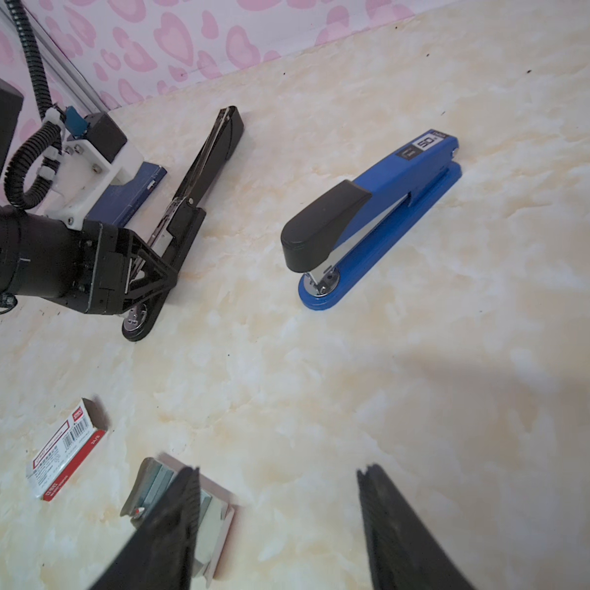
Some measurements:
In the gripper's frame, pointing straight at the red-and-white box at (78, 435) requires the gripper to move down.
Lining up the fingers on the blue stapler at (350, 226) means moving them 5.1 cm to the right and 2.8 cm up.
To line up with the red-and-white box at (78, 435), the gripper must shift left.
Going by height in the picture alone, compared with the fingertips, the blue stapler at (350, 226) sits higher.
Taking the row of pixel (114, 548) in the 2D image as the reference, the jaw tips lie above it.
